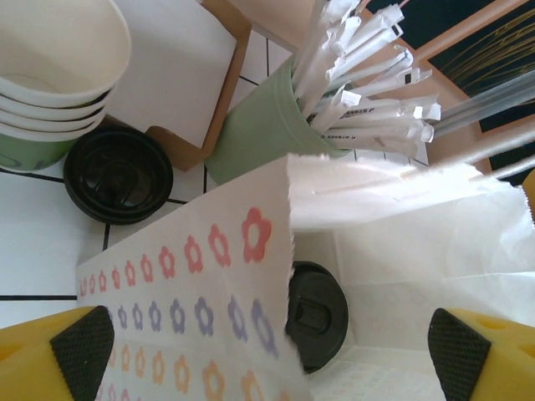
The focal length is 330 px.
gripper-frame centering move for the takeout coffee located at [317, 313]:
3.9 centimetres to the right, 12.8 centimetres down
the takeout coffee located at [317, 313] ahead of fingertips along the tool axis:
13.1 centimetres
